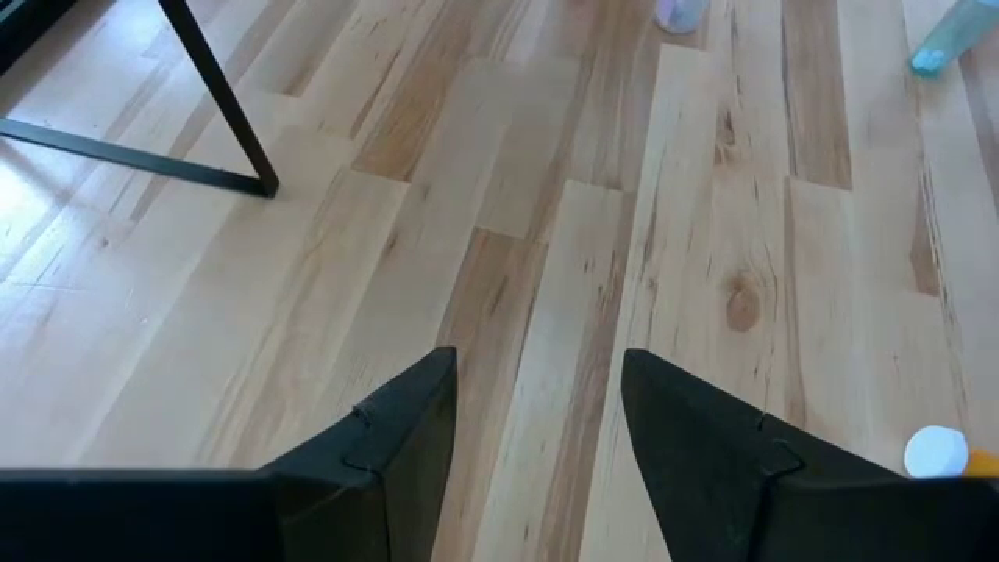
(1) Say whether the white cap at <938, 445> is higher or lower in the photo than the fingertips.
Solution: The white cap at <938, 445> is lower in the photo.
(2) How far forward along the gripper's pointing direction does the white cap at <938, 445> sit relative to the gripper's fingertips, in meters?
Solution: The white cap at <938, 445> is 0.092 meters ahead.
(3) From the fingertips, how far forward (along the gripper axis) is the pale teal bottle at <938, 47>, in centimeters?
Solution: It's 29.0 centimeters.
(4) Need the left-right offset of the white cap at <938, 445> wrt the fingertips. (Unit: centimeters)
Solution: Probably 18.7 centimeters right.
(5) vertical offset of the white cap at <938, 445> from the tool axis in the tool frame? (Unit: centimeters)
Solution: Move the gripper 9.0 centimeters down.
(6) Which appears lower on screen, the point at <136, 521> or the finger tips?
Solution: The point at <136, 521> is lower in the picture.
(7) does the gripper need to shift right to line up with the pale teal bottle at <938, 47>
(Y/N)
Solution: Y
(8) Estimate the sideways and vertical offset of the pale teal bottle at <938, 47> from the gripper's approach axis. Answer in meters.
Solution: Go 0.293 meters right and 0.092 meters up.
